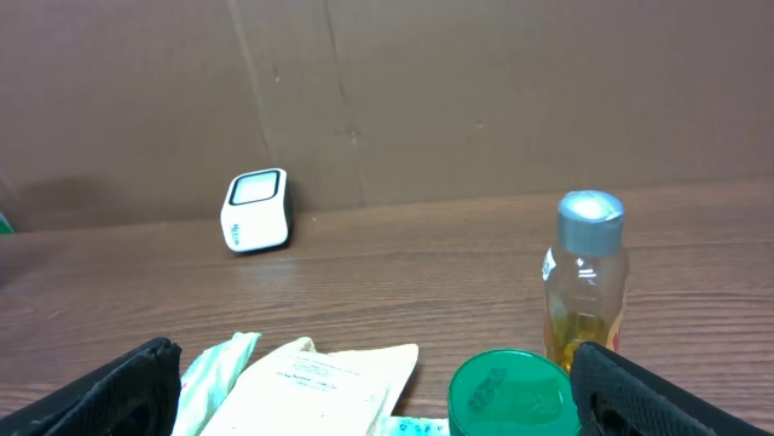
Q1. Where is the green packet at (208, 380) vertically relative to where my hand is pointing, in the wrist camera image?
(A) down 16.8 centimeters (B) up 16.8 centimeters
A1. A

Q2. Within 5 centimeters, is the end effector aimed at the label at (549, 264)?
(A) Yes (B) No
A2. B

Q3. How far to the side of the end effector does the green packet at (208, 380) lie?
(A) right 13.6 centimeters (B) left 13.6 centimeters
A3. B

Q4. The label at (549, 264) — how far ahead of the fingertips along the approach axis?
(A) 11.9 centimeters (B) 6.7 centimeters
A4. A

Q5. find the forward offset of the green packet at (208, 380) from the fingertips along the approach axis
(A) 29.3 centimeters (B) 14.7 centimeters (C) 58.4 centimeters
A5. B

